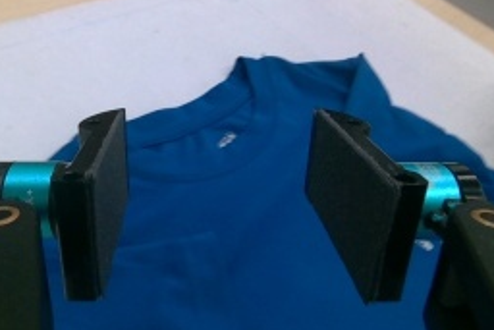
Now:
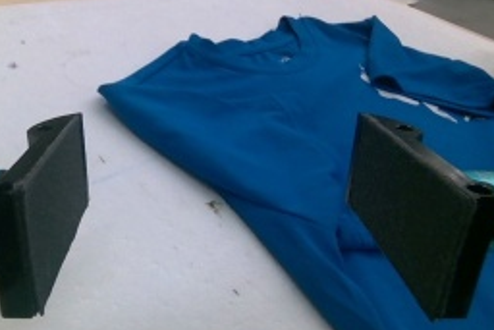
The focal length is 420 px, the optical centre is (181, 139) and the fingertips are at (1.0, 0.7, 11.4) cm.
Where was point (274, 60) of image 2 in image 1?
[211, 145]
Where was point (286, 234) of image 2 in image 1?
out of view
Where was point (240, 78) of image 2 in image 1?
[154, 193]
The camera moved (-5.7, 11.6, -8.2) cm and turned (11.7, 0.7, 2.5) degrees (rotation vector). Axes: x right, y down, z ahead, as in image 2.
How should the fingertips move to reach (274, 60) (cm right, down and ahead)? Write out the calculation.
Match in image 1: (211, 145)
Lens distortion: small
Corrected for the turn = (211, 145) rotated by (-11.7, -0.7, -2.5) degrees = (209, 231)
Shift in y = 231 − 60 = 171 px
Pixels from centre = 231 − 139 = 92 px
Depth = (focal length × move down − pixels from centre × move ahead) / shift = (420 × 11.6 − 92 × (-8.2)) / 171 = (4872 − (-754.4)) / 171 = 5626.4 / 171 = 32.9 cm
Right of the camera = (x − centre x) × depth / focal length = (274 − 181) × 32.9 / 420 = 7.3 cm
Down from the camera = (y − centre y) × depth / focal length = (60 − 139) × 32.9 / 420 = -6.2 cm
From the fingertips = (right, down, depth) − fingertips = (7.3, -6.2, 32.9) − (1.0, 0.7, 11.4) = (6.3, -6.9, 21.5) cm
Between the fingers? no
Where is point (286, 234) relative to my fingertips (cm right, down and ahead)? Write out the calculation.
Match in image 1: out of view, so can't triangulate
Depth by eye ≈ 17.5 cm
Right of the camera = (x − centre x) × depth / focal length = (286 − 181) × 17.5 / 420 = 4.4 cm
Down from the camera = (y − centre y) × depth / focal length = (234 − 139) × 17.5 / 420 = 4.0 cm
From the fingertips = (right, down, depth) − fingertips = (4.4, 4.0, 17.5) − (1.0, 0.7, 11.4) = (3.4, 3.3, 6.1) cm
Between the fingers? no
